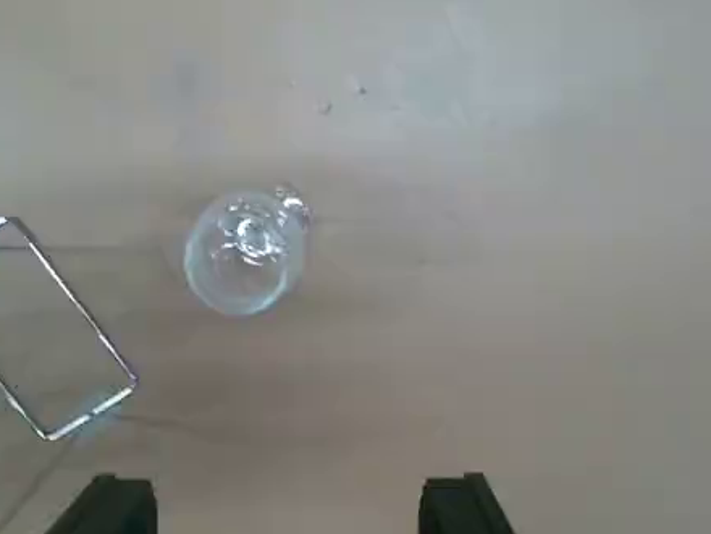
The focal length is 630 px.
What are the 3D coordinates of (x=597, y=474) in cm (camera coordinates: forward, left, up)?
(63.1, -24.4, -21.0)

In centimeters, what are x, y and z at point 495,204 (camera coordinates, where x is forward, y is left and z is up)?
(56.6, -12.4, 5.5)

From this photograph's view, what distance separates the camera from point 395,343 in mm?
594

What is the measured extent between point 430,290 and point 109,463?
36.5 cm

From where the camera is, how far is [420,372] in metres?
0.601

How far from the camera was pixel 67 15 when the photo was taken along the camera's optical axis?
521mm

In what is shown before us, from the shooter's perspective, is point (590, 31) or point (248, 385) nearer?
point (590, 31)

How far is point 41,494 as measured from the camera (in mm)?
619

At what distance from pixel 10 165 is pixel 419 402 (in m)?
0.436

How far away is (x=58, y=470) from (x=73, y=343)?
0.457 ft

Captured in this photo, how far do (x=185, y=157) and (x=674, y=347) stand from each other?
488 millimetres

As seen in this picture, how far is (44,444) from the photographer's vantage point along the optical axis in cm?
60.7

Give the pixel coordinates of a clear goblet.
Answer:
[241, 251]

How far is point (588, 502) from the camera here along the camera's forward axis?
639 mm

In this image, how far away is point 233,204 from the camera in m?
0.562

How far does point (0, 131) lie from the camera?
54.0 cm

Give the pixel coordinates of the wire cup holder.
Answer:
(18, 324)
